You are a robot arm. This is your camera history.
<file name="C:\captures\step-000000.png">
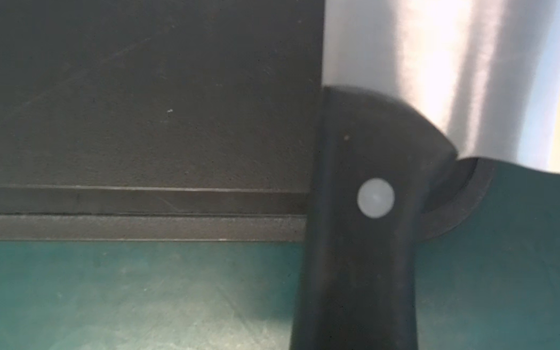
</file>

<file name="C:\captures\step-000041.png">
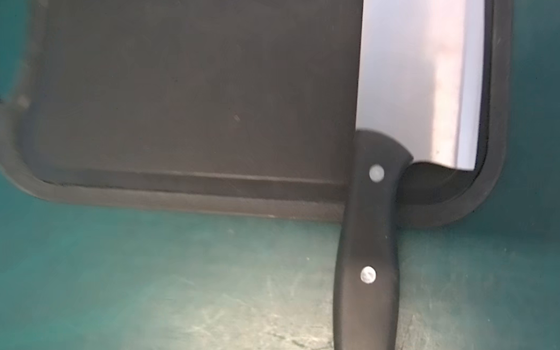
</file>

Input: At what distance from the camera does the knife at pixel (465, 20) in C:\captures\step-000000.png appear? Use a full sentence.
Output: The knife at pixel (465, 20) in C:\captures\step-000000.png appears at a camera distance of 3.1 in.
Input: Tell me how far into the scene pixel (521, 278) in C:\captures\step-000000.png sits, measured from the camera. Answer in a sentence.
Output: The camera's distance to pixel (521, 278) in C:\captures\step-000000.png comes out to 6.0 in.
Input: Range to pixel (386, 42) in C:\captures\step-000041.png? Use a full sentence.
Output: From where the picture was taken, pixel (386, 42) in C:\captures\step-000041.png is about 7.6 in away.
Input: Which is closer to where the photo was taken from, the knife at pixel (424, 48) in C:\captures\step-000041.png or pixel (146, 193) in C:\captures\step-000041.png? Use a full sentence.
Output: Between the knife at pixel (424, 48) in C:\captures\step-000041.png and pixel (146, 193) in C:\captures\step-000041.png, the one that comes first in depth is the knife at pixel (424, 48) in C:\captures\step-000041.png.
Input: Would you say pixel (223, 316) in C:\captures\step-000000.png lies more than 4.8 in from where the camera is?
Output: yep
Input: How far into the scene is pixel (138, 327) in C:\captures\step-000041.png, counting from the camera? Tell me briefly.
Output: The depth of pixel (138, 327) in C:\captures\step-000041.png is 8.6 in.
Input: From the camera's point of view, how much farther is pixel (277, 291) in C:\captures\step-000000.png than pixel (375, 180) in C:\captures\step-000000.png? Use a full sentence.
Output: With pixel (375, 180) in C:\captures\step-000000.png set to zero depth, pixel (277, 291) in C:\captures\step-000000.png sits at 3.1 in.
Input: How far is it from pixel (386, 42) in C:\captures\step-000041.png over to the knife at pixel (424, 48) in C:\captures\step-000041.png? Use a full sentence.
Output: distance from pixel (386, 42) in C:\captures\step-000041.png to the knife at pixel (424, 48) in C:\captures\step-000041.png is roughly 0.8 in
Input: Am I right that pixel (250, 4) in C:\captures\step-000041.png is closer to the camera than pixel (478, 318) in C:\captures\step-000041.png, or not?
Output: nope
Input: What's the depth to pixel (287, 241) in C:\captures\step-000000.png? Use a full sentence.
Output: Relative to the camera, pixel (287, 241) in C:\captures\step-000000.png sits at a depth of 6.2 in.
